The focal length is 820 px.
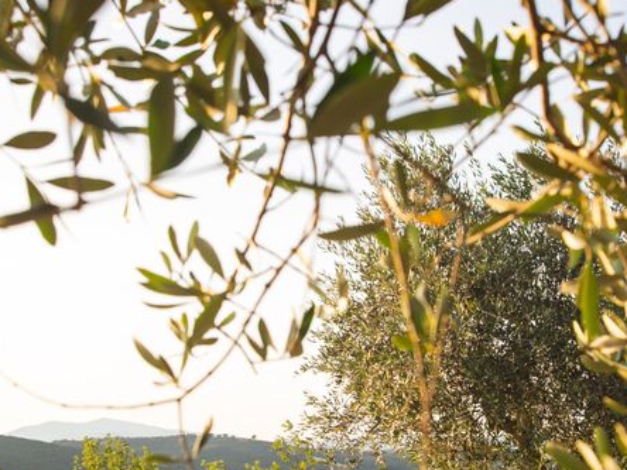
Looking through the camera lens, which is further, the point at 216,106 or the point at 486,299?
the point at 486,299

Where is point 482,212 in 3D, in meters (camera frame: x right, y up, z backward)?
(2.10, 0.28, -10.22)

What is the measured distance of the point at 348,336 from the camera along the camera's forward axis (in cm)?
1078

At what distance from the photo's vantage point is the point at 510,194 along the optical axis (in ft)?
35.7

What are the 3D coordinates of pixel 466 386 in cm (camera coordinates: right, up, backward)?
(193, -190, -1027)

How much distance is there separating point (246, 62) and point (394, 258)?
0.28m

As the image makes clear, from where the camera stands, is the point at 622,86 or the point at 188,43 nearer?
the point at 622,86

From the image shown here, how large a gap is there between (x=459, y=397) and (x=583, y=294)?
987 cm

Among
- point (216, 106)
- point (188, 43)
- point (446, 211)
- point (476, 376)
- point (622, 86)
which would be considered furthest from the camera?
point (476, 376)

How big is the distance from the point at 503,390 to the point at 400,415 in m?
1.36

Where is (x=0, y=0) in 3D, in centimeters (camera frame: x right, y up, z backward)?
(-41, 31, -109)

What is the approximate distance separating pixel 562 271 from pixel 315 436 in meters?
4.09

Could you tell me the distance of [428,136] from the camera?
11401mm

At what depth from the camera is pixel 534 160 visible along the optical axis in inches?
30.5

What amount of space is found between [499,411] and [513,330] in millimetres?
1036

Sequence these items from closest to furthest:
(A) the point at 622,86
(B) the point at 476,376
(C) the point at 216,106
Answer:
1. (C) the point at 216,106
2. (A) the point at 622,86
3. (B) the point at 476,376

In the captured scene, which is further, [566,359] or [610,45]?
[566,359]

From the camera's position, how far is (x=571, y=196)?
86 cm

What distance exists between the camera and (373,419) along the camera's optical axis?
11.1 m

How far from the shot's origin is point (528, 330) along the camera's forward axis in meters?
10.4

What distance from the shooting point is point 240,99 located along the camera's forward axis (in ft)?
2.52

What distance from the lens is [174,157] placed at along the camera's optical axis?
506mm

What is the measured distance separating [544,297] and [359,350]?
248 centimetres
